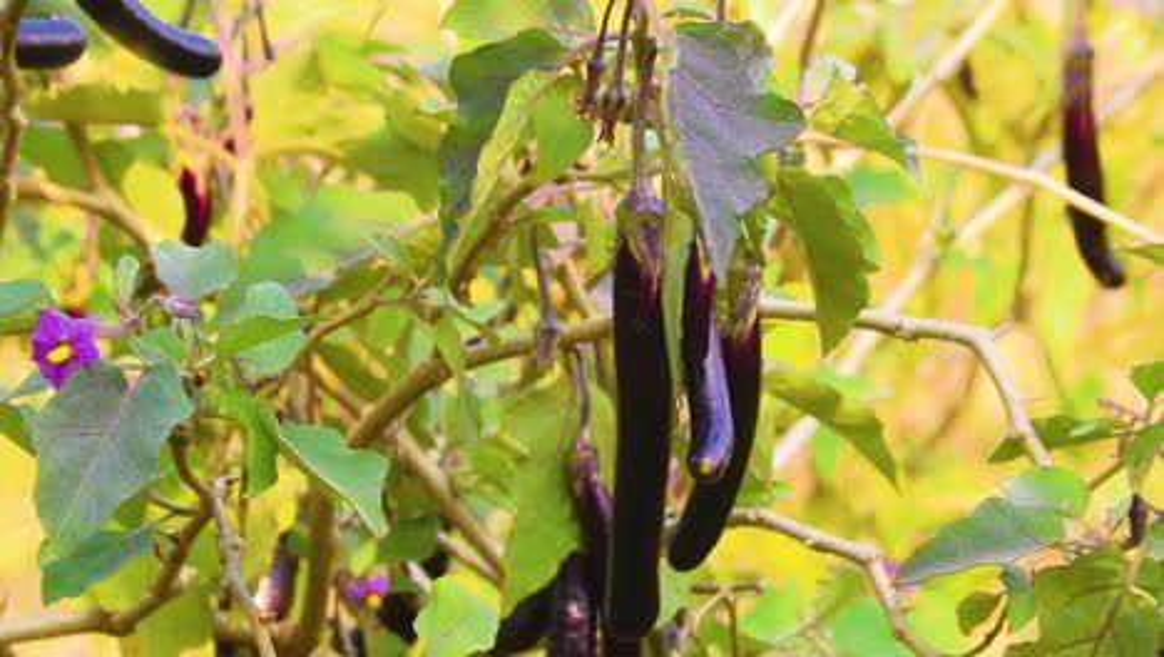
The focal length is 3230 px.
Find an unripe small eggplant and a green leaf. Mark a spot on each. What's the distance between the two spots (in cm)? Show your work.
Unripe small eggplant: at (640, 416), depth: about 157.1 cm
Green leaf: at (727, 125), depth: about 150.2 cm
Offset across the image: about 14.3 cm
Depth offset = 157.1 - 150.2 = 6.9 cm
Total distance = sqrt(offset across the image^2 + depth offset^2) = sqrt(14.3^2 + 6.9^2) = 15.9 cm
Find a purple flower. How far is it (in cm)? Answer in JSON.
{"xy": [63, 344], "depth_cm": 169.7}
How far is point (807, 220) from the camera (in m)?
1.749
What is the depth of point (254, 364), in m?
1.718
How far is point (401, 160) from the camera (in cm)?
224.8
